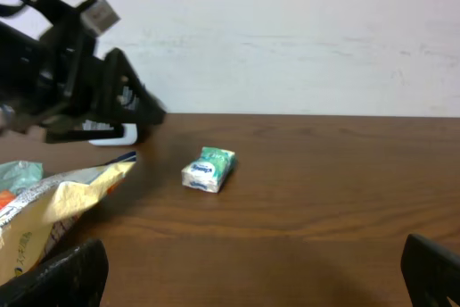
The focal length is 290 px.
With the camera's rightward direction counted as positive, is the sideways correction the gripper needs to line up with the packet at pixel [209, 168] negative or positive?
negative
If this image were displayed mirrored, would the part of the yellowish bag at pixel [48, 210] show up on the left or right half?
right
